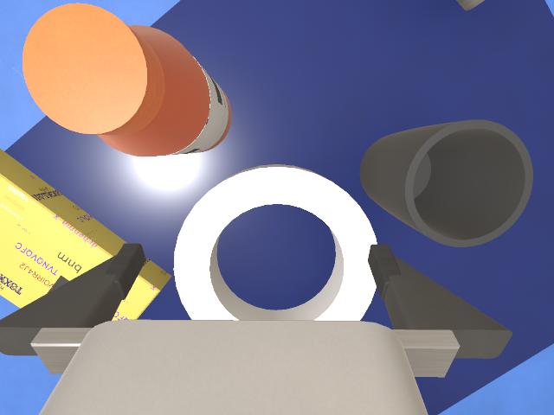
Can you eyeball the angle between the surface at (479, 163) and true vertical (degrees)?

1

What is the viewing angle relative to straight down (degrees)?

11

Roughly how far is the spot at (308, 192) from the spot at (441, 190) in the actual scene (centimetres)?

7.4

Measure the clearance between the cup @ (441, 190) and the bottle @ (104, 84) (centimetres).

7.9

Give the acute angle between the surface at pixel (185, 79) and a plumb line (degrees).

22

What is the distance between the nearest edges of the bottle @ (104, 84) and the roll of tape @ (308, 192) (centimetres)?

1.9

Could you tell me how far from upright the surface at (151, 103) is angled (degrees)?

0

